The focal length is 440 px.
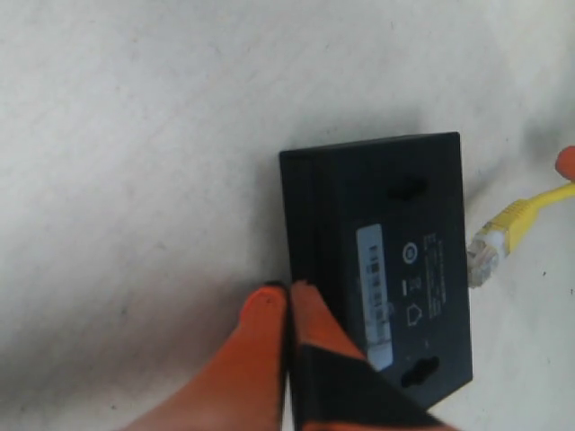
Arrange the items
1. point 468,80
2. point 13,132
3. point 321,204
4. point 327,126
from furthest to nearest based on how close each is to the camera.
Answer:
point 468,80 → point 327,126 → point 321,204 → point 13,132

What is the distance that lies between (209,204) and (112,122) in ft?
0.106

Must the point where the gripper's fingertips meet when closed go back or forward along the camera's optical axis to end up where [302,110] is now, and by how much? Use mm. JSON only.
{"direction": "forward", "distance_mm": 20}

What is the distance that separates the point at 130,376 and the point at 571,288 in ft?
0.822

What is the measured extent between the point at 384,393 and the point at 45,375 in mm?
76

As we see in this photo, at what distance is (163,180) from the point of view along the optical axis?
11.4 centimetres

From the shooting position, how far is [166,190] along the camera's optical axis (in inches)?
4.52

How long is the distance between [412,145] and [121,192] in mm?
80

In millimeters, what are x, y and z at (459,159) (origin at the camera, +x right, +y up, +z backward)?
(55, 11, -140)

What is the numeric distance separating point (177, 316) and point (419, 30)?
13.6 cm

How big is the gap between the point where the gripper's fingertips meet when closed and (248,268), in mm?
19

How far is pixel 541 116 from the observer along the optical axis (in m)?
0.231

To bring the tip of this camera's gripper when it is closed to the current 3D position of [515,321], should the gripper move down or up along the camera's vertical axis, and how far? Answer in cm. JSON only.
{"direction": "down", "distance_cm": 3.1}

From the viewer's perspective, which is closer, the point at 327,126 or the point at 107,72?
the point at 107,72

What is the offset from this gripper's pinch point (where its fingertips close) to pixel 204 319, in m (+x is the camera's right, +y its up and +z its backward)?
(-0.024, -0.002, -0.002)

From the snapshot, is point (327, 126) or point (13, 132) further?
point (327, 126)

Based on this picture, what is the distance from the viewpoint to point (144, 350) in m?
0.113

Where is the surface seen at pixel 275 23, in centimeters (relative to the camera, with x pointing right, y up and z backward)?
(-0.3, 5.1, -13.3)

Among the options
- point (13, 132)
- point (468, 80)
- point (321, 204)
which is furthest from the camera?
point (468, 80)

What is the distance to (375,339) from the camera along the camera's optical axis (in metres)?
0.118

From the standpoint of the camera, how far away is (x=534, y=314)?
9.12 inches

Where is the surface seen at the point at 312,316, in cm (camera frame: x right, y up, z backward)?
(0.6, -2.6, -9.5)

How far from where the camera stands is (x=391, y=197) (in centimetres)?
12.1

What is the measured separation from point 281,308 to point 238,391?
1.25 inches

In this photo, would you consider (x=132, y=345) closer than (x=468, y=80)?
Yes

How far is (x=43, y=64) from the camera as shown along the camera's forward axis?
9.8 cm

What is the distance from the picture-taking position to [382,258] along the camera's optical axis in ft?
0.390
